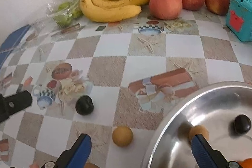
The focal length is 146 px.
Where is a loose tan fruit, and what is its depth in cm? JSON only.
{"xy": [122, 136], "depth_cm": 16.4}
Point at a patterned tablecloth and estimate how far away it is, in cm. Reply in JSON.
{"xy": [153, 47], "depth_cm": 24.9}
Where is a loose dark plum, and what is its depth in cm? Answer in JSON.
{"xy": [84, 105], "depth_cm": 19.2}
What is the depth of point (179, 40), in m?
0.25
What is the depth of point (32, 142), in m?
0.19
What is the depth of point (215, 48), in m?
0.23
